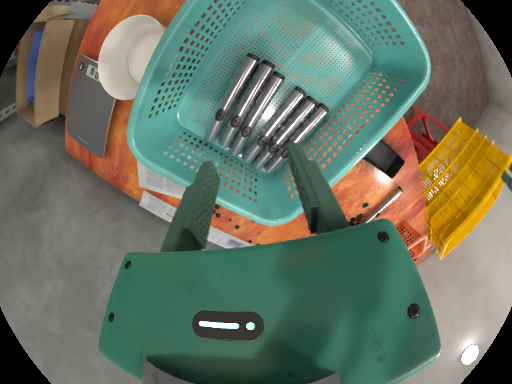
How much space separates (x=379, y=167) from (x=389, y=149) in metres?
0.052

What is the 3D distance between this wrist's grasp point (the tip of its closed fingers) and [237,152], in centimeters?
15.7

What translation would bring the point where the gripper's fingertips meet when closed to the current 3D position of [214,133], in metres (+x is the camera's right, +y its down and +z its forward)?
(-0.066, -0.070, 0.125)

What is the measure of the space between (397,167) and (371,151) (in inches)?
3.60

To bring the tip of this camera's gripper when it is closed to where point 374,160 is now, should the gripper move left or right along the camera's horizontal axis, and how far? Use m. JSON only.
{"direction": "right", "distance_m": 0.281}

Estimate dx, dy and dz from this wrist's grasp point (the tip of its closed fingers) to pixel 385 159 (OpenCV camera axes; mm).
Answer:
(317, -50, 177)

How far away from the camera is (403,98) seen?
0.141 meters

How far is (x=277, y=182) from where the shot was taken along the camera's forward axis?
1.056 feet

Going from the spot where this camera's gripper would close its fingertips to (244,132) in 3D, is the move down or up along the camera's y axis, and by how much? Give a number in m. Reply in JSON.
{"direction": "up", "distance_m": 0.069}

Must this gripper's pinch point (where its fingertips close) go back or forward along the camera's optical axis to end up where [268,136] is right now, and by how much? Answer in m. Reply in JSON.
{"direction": "forward", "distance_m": 0.130}

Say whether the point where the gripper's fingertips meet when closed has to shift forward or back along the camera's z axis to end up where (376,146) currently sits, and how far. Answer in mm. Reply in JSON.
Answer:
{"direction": "forward", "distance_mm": 158}

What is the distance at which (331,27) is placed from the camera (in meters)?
0.162

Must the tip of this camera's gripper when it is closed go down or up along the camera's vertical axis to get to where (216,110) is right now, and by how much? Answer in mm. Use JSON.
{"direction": "up", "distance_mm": 102}

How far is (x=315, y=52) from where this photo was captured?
0.196 metres

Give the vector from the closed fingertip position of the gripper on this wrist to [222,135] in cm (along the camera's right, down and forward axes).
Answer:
(-5.3, -6.8, 13.1)

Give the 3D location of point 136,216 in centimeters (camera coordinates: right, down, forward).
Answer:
(-32.1, 6.6, 37.2)

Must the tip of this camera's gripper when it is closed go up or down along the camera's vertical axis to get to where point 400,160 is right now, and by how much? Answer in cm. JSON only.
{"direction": "up", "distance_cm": 4.8}

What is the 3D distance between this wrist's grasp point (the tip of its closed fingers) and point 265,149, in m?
0.158

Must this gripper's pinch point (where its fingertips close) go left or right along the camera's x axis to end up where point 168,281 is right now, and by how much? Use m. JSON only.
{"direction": "left", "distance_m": 0.025}

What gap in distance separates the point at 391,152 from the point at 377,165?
52 mm
